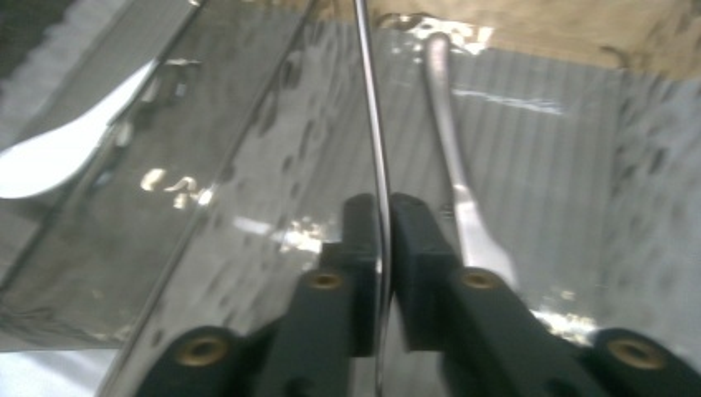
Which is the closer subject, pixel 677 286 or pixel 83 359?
pixel 677 286

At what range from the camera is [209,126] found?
0.219 metres

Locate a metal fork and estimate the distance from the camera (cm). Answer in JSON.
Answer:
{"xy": [450, 141], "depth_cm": 19.5}

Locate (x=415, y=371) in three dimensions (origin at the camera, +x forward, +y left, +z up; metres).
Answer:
(0.157, -0.029, -0.075)

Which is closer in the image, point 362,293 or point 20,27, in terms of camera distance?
point 362,293

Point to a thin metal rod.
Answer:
(372,124)

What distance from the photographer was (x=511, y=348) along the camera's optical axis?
5.3 centimetres

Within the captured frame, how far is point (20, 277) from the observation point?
0.197 m

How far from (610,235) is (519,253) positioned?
0.041m

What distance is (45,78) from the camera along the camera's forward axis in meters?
0.252

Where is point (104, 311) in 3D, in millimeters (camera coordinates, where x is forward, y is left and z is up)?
(184, 126, -58)

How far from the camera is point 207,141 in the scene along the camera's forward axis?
0.215m

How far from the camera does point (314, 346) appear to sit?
2.12 inches

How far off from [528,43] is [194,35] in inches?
8.68

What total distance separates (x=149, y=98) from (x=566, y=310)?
0.868 ft

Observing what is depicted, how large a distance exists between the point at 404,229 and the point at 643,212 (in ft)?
0.414

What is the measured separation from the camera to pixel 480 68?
214 mm

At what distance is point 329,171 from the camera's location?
199 millimetres

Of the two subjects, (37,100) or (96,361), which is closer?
(96,361)
